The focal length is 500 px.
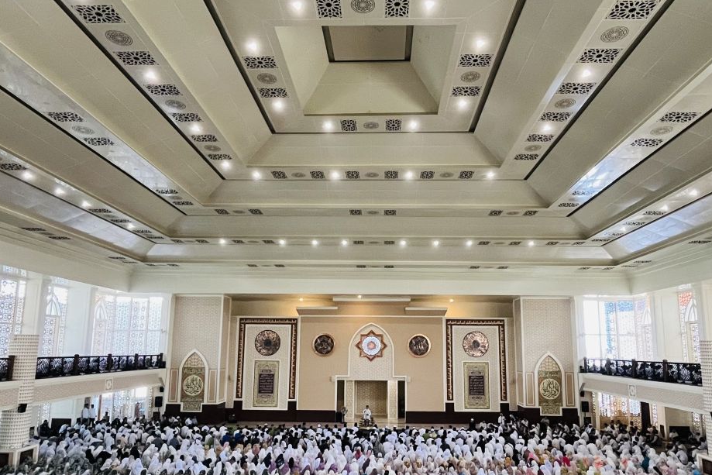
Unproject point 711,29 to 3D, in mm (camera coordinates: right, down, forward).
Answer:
(3567, -2076, 5044)

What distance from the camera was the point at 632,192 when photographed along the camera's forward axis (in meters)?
9.85

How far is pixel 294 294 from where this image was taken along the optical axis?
1676 cm

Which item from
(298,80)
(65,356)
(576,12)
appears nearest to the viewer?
(576,12)

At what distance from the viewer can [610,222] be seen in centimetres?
1132

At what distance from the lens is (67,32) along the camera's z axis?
5.58 m

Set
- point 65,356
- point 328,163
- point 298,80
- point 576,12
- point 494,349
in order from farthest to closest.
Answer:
1. point 494,349
2. point 65,356
3. point 328,163
4. point 298,80
5. point 576,12

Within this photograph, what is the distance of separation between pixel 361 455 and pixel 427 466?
1.70 meters

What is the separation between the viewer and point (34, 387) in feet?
36.4

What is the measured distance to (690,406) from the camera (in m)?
10.8

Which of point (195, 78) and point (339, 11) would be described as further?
point (195, 78)

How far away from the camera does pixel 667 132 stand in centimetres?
722

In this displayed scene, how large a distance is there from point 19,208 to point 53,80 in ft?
17.1

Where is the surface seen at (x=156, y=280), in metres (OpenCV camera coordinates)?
(-6.72, 1.48, 16.96)

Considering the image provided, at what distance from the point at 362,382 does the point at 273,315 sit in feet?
13.7

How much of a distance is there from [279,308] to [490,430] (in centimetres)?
853

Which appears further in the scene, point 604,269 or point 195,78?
point 604,269

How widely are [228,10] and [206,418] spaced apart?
560 inches

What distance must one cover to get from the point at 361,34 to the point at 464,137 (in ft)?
9.05

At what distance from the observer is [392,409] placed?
1796cm

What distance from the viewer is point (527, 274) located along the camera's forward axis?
642 inches

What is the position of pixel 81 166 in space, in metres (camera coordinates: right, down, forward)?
(-4.83, -1.23, 9.00)

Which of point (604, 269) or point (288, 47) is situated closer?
point (288, 47)
